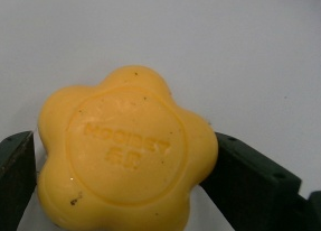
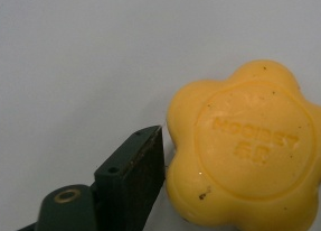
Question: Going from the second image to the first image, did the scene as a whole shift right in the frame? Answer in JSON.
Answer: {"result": "no"}

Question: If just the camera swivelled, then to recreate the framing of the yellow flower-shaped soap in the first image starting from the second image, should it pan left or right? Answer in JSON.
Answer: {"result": "right"}

